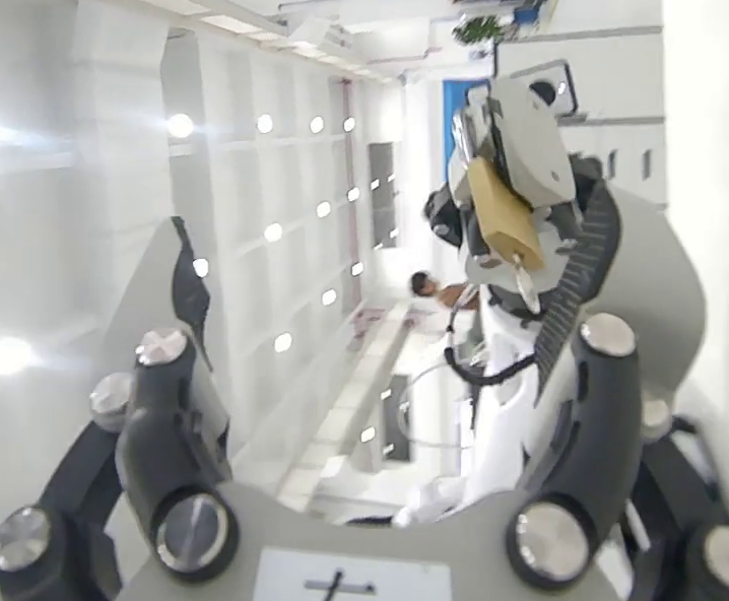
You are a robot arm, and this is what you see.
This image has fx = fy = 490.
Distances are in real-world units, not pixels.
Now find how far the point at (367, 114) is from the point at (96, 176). Approx. 5.20 m
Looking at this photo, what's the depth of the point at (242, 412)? Approx. 6.08 m
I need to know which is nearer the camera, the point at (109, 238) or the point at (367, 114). The point at (109, 238)
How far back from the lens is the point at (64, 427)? Approx. 4.18 m
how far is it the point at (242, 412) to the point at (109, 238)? Approx. 2.87 m
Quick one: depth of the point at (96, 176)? Approx. 3.76 m
